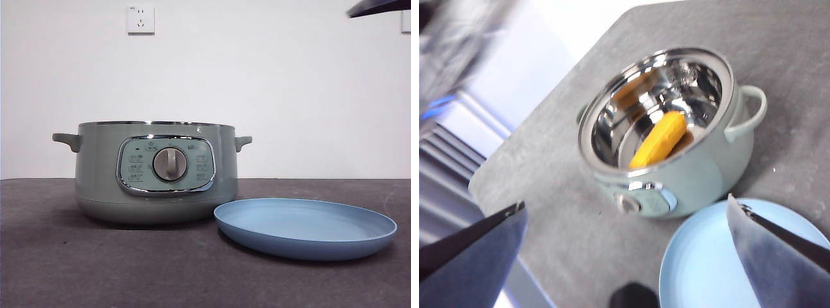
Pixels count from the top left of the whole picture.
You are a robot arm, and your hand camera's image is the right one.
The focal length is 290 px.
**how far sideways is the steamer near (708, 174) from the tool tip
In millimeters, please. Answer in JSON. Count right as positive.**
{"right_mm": 99}

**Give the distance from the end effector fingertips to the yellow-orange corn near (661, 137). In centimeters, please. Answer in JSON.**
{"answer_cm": 30}

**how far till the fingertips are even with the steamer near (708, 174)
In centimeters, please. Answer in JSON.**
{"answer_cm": 21}

